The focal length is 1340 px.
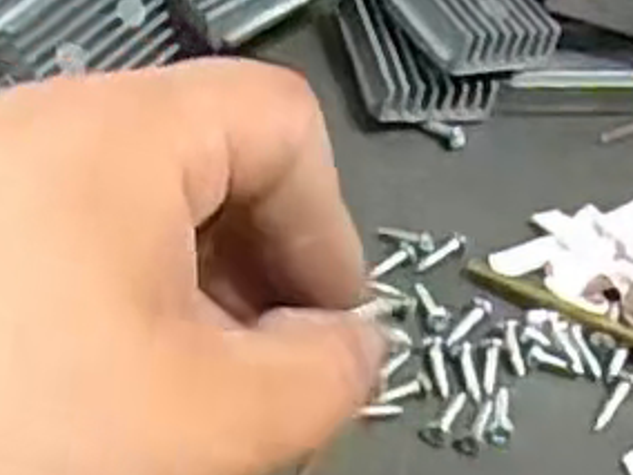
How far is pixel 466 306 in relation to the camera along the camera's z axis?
307 mm

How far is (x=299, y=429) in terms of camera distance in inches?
8.15

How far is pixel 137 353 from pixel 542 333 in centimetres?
13.4

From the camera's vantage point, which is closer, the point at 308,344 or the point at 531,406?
the point at 308,344

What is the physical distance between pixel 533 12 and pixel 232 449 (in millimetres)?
175

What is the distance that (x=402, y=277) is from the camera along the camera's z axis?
0.314 m

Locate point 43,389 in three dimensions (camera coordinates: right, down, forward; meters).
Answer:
(-0.037, 0.021, 0.183)

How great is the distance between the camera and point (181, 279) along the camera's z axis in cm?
19.8

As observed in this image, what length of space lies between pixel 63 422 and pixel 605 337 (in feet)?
0.499

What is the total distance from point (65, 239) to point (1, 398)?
0.024 m

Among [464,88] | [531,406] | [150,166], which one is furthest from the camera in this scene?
[464,88]

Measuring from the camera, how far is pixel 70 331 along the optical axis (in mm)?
186

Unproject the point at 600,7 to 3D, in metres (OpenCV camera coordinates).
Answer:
(0.073, -0.059, 0.343)

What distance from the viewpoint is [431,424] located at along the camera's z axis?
11.27 inches

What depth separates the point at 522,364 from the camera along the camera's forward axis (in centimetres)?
29.6

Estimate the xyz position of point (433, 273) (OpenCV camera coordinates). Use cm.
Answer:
(2.8, 0.8, 31.5)

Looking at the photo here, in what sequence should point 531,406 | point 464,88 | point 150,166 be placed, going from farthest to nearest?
point 464,88
point 531,406
point 150,166

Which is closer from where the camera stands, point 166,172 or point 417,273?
point 166,172

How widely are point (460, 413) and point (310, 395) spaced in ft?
0.282

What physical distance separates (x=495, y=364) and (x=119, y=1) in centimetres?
13.5

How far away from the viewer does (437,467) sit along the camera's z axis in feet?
0.920

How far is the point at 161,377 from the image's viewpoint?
192mm
